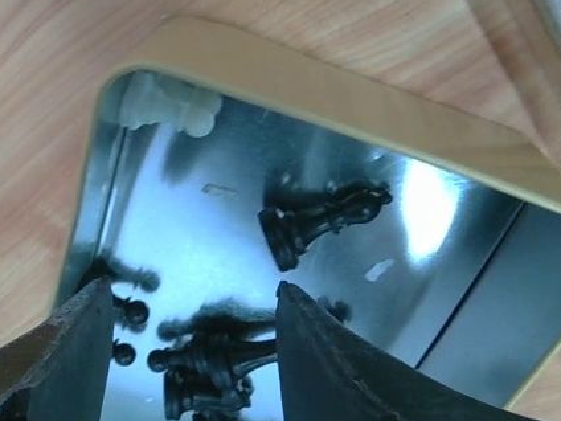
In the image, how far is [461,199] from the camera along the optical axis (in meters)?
0.173

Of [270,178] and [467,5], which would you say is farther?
[270,178]

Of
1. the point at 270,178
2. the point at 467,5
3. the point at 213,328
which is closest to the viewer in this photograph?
the point at 467,5

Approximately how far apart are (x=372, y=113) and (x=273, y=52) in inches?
1.28

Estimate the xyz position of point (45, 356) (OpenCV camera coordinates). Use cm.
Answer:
(-3.8, 2.4, 8.8)

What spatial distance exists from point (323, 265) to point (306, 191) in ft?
0.089

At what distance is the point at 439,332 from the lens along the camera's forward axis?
19.5 cm

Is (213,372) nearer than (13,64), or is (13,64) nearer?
(13,64)

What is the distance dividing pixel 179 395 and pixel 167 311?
0.101ft

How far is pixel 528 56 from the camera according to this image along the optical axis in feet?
0.511

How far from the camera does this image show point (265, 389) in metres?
0.213

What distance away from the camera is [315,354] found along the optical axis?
9.7 centimetres

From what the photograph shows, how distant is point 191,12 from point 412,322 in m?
0.119

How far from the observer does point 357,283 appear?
0.189 meters

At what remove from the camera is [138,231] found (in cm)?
18.3

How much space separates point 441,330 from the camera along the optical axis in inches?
7.66

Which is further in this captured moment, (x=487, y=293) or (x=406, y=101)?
(x=487, y=293)

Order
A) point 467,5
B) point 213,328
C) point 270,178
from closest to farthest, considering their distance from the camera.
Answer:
point 467,5 < point 270,178 < point 213,328

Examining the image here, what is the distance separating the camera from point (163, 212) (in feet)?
0.589

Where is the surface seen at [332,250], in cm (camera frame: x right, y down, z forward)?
(1.6, 1.3, 18.4)

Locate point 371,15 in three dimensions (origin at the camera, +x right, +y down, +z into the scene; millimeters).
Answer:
(22, -50, 152)

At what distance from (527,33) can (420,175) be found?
0.044 metres

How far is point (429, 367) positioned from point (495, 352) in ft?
0.138
